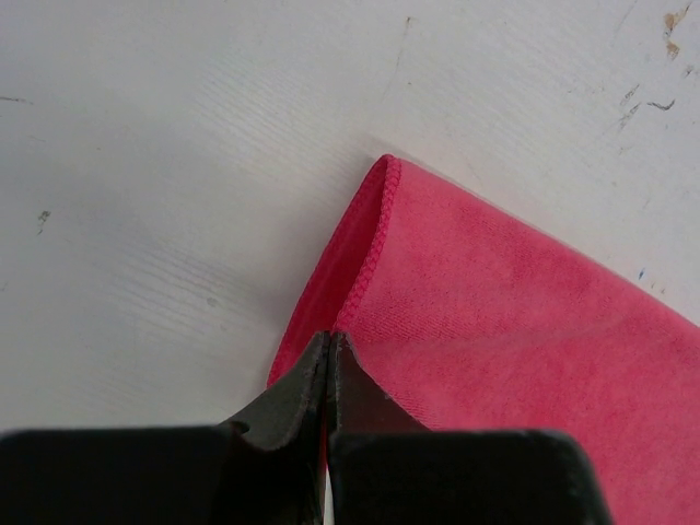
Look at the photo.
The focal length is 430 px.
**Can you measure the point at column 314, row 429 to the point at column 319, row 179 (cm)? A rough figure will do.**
14

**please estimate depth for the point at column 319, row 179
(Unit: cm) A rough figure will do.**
20

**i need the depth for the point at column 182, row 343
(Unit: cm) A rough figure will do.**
20

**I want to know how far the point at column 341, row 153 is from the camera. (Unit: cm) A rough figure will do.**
20

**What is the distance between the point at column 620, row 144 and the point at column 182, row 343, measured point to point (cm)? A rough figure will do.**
24

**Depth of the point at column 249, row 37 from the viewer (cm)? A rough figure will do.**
18

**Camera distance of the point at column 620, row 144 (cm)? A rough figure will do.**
22

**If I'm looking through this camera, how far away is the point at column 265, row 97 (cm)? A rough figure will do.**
19

